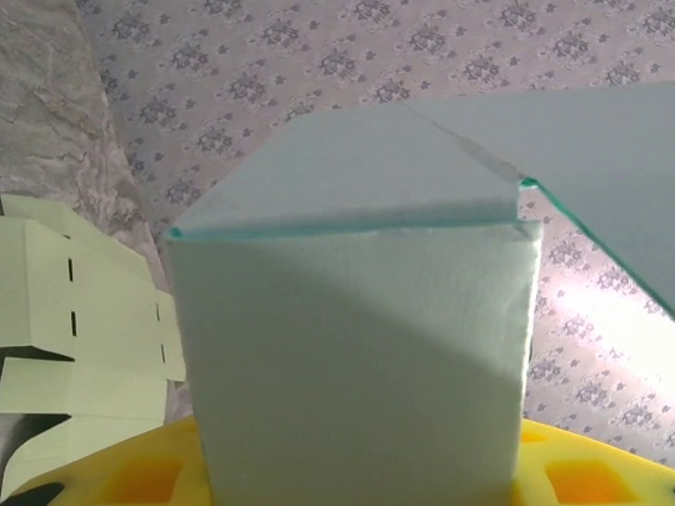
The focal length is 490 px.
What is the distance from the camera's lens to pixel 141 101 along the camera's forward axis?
2.228 ft

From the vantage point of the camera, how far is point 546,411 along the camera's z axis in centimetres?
76.6

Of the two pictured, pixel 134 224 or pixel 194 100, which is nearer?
pixel 134 224

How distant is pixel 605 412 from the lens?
2.518 ft

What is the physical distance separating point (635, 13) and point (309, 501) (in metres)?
0.830

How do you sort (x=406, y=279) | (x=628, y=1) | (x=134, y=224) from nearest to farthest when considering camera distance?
(x=406, y=279) < (x=134, y=224) < (x=628, y=1)

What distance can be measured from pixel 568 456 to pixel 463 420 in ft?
0.068

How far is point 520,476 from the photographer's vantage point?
63 millimetres

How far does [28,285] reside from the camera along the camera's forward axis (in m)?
0.337

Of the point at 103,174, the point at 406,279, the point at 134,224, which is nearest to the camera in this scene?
the point at 406,279

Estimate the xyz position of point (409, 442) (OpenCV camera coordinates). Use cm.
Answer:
(0.9, 2.4, 6.2)

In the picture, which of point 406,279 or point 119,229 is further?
point 119,229

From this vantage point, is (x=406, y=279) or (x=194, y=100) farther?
(x=194, y=100)

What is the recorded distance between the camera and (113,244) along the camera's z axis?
1.581 feet

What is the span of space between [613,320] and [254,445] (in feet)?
2.679

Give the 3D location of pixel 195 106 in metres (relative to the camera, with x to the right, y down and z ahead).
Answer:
(-0.195, -0.201, 0.682)

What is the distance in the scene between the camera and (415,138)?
90 millimetres

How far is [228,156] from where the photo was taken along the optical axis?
69.1cm

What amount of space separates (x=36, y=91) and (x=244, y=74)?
276 millimetres

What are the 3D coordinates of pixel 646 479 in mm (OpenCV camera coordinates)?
(40, 30, 62)

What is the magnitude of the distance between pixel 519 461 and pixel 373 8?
701 millimetres

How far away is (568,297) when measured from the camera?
2.419 ft

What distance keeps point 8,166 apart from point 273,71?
0.374m
